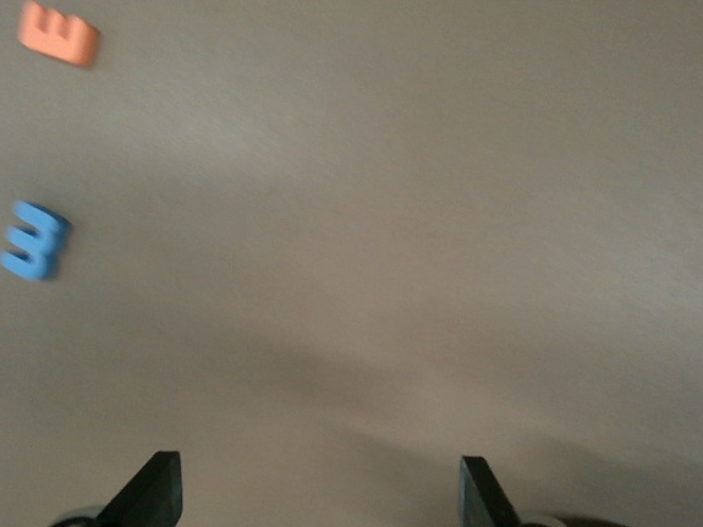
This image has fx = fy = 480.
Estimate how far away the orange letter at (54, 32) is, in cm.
22.2
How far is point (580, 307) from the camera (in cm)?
21.1
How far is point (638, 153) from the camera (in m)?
0.199
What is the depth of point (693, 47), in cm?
19.2
